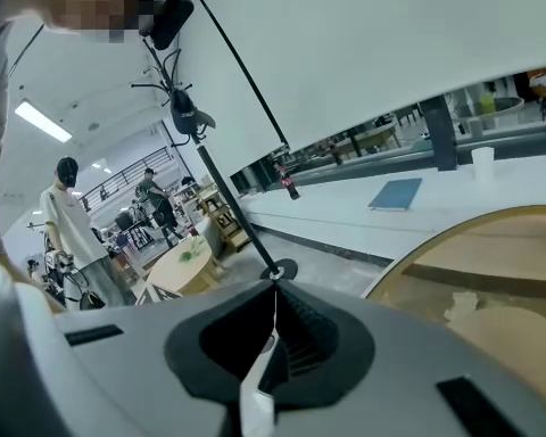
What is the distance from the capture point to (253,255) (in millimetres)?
1679

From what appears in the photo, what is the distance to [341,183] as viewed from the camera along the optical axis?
3.200 ft

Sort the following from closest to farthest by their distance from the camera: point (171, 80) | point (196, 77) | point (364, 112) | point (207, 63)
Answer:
point (364, 112) < point (171, 80) < point (207, 63) < point (196, 77)

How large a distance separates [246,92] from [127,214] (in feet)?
17.126

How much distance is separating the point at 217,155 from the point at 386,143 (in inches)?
89.07

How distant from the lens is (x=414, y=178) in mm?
578

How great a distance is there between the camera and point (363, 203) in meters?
0.673

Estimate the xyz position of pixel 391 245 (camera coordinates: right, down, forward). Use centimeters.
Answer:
(49.8, 12.2, 64.0)

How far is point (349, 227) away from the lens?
2.598ft

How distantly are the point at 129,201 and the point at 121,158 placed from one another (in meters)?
1.307

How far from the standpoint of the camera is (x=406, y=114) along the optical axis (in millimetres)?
3034

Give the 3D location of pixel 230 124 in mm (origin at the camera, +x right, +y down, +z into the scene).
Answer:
(-436, -934, 1553)

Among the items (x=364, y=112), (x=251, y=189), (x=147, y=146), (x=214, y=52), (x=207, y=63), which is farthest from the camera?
(x=147, y=146)

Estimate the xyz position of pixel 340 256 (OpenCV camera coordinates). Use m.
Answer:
(0.416, 0.241, 1.022)

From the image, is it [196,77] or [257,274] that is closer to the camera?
[257,274]

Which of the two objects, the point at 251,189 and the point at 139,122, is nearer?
the point at 251,189

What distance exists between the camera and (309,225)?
1.095m

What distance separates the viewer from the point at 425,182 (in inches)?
20.26

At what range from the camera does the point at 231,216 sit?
2.349 m

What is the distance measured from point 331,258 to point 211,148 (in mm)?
2417

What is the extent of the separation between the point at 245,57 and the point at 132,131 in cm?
357.3

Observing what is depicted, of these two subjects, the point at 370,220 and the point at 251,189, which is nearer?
the point at 370,220

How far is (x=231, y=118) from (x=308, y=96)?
997mm
